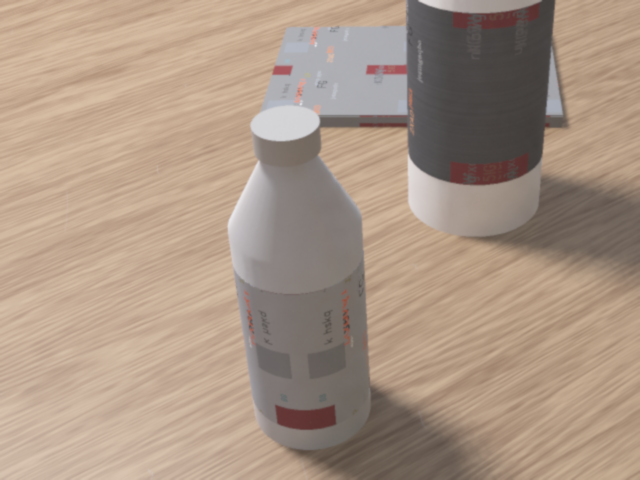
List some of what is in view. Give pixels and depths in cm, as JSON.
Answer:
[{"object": "bottle", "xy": [301, 287], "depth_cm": 44.6}]

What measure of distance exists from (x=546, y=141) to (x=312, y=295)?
34.4 cm

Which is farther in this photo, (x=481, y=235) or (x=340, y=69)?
(x=340, y=69)

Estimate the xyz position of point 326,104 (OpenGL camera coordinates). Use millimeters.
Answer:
(5, 105, -776)

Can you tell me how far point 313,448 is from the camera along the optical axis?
20.09 inches

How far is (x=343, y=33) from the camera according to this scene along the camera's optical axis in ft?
2.872

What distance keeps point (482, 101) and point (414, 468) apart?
0.220 meters

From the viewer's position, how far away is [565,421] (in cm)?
51.5

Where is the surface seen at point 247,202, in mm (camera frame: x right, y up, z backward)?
(-32, 17, -446)

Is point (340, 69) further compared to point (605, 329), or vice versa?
point (340, 69)

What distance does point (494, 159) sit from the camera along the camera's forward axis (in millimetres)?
611

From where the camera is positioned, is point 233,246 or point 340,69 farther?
point 340,69

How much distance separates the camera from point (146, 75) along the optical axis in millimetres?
858

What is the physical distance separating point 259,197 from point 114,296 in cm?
21.5

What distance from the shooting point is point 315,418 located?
49.7 centimetres

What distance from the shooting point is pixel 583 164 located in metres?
0.705

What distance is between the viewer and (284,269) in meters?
0.440

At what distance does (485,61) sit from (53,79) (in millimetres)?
439
